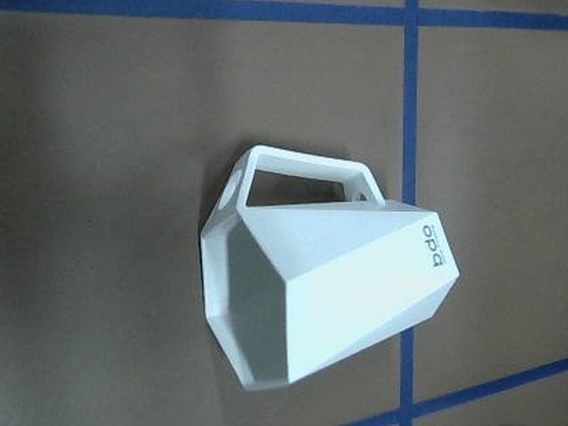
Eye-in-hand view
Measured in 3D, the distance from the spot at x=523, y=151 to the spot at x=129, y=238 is 26.2 cm.
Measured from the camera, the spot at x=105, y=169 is 28.9 cm away.
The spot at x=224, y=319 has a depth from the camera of 30.7 cm.
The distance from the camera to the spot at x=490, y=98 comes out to 39.7 cm.
